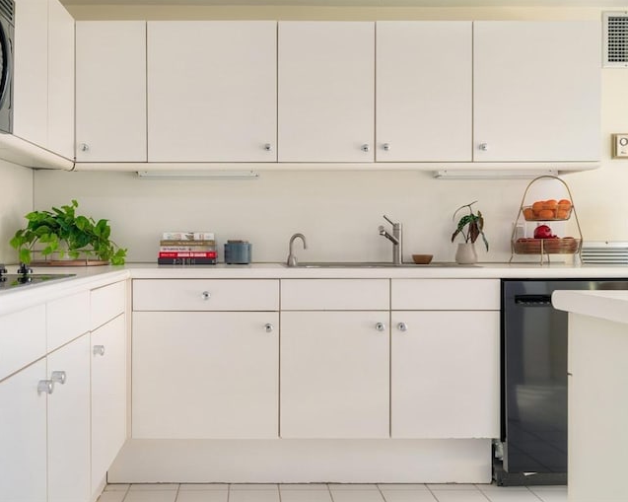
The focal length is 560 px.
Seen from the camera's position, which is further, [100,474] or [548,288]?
[548,288]

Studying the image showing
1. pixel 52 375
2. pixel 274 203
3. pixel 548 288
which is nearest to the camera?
pixel 52 375

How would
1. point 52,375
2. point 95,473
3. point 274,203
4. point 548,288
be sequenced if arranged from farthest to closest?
point 274,203 → point 548,288 → point 95,473 → point 52,375

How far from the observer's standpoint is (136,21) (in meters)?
2.63

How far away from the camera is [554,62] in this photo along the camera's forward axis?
2.63 meters

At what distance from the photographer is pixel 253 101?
258cm

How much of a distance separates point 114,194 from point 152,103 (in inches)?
22.3

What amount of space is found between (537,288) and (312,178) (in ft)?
3.99

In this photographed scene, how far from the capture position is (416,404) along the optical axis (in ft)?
7.87

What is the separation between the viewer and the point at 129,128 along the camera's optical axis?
258cm

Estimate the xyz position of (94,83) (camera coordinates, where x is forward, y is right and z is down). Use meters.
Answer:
(2.56, -1.00, -0.76)

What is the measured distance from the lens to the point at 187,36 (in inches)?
101

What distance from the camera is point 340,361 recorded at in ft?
7.85

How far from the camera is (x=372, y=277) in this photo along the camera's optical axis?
2.40 metres

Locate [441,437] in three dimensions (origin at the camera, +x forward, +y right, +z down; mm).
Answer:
(2405, 542, 794)

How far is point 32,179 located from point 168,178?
68 centimetres

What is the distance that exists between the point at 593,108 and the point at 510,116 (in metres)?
0.40

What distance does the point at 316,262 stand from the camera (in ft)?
9.46

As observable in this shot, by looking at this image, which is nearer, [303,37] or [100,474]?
[100,474]

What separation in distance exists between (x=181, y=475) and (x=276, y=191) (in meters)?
1.42

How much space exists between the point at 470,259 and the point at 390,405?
835mm

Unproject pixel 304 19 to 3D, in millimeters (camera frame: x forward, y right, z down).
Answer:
(2933, -51, -1204)

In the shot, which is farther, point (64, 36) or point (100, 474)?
point (64, 36)
